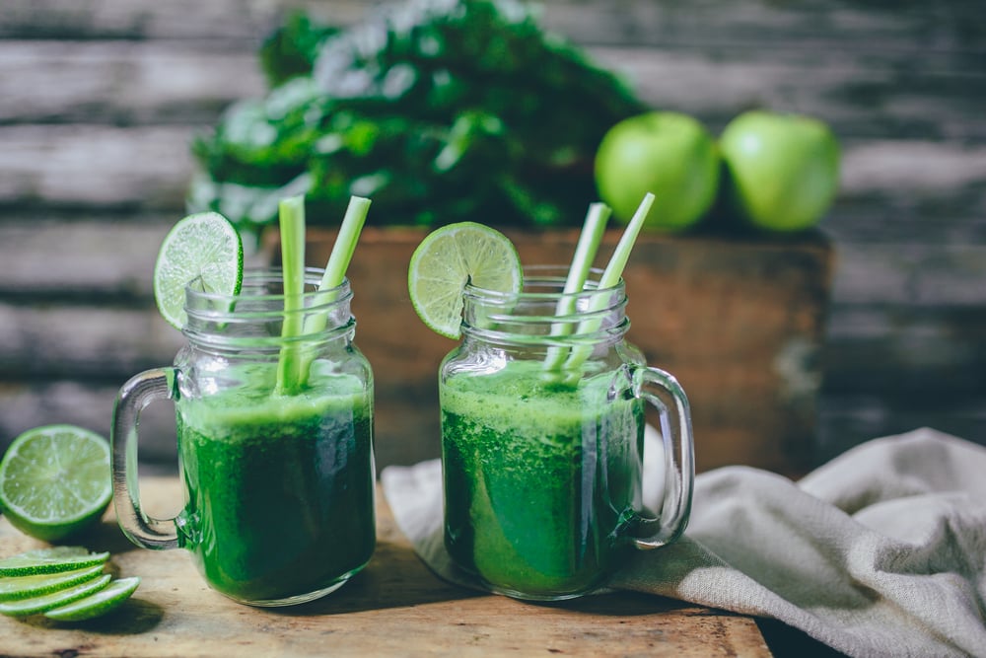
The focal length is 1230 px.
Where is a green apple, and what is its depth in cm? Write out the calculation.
Position in the image: (659, 169)
Edges: (596, 154), (718, 182)
Size in the image = sqrt((718 - 596)^2 + (182 - 154)^2) = 125 px
True size ≈ 7.5 cm
Distance = focal length * true size / size in the image = 1230 * 7.5 / 125 = 73.8 cm
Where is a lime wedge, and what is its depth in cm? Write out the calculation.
Position in the image: (197, 262)
Edges: (160, 311), (229, 221)
Size in the image = sqrt((229 - 160)^2 + (311 - 221)^2) = 113 px
True size ≈ 4.6 cm
Distance = focal length * true size / size in the image = 1230 * 4.6 / 113 = 50.1 cm
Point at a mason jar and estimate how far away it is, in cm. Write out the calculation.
Position in the image: (262, 444)
Edges: (262, 272), (262, 604)
Size in the image = 604 - 272 = 332 px
True size ≈ 13.2 cm
Distance = focal length * true size / size in the image = 1230 * 13.2 / 332 = 48.9 cm
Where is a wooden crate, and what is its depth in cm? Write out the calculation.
Position in the image: (674, 327)
Edges: (268, 255), (820, 342)
Size in the image = sqrt((820 - 268)^2 + (342 - 255)^2) = 559 px
True size ≈ 34.1 cm
Distance = focal length * true size / size in the image = 1230 * 34.1 / 559 = 75.0 cm
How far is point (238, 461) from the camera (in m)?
0.477
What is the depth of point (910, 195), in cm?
100.5
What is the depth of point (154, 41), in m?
0.996
